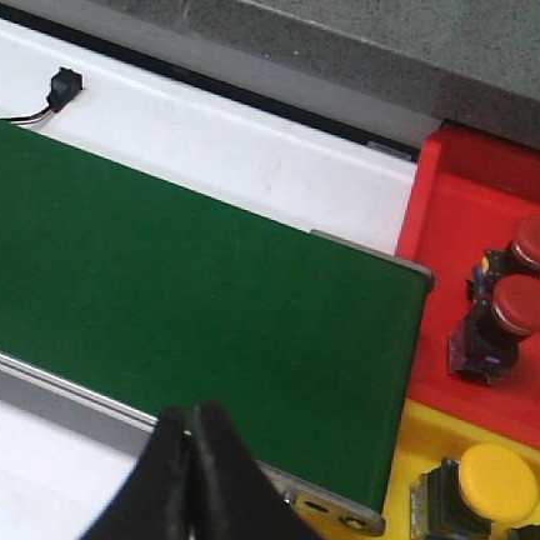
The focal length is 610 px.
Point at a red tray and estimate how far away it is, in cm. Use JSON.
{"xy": [479, 181], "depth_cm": 50.6}
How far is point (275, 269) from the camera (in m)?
0.366
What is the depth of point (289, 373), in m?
0.330
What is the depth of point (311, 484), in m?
0.297
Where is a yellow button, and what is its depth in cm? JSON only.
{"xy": [498, 481], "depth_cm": 29.8}
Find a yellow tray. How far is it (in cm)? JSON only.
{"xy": [431, 436], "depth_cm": 36.9}
